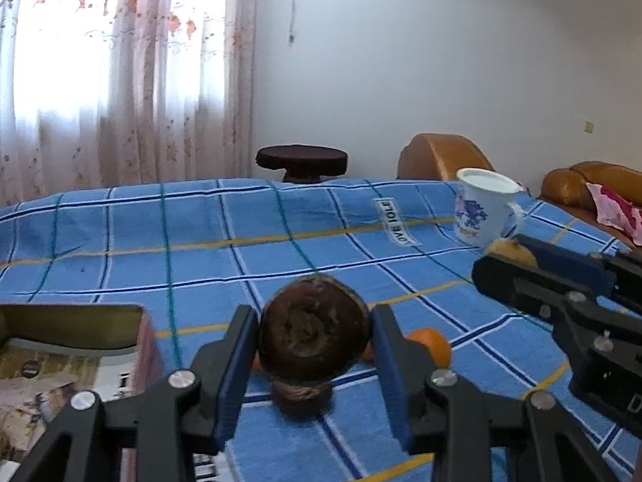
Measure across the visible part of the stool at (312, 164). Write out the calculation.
True span ≈ 57.5 cm
Endpoints: (256, 161), (346, 167)
Span in the image = sqrt((346 - 256)^2 + (167 - 161)^2) = 90 px
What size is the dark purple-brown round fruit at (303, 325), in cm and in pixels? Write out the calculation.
True span ≈ 3.6 cm
Endpoints: (274, 295), (347, 369)
Span in the image = sqrt((347 - 274)^2 + (369 - 295)^2) = 104 px
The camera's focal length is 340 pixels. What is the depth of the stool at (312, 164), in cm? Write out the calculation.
Distance = focal length * true span / span in the image = 340 * 57.5 / 90 = 217.2 cm
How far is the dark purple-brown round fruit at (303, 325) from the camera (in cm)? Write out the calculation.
Distance = focal length * true span / span in the image = 340 * 3.6 / 104 = 11.8 cm
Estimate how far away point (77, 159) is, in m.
1.013
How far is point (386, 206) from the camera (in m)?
0.486
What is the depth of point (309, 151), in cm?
223.5
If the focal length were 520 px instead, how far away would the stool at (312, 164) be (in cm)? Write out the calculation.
Distance = focal length * true span / span in the image = 520 * 57.5 / 90 = 332.2 cm
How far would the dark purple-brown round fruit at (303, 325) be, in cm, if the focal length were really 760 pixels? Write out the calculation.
Distance = focal length * true span / span in the image = 760 * 3.6 / 104 = 26.3 cm
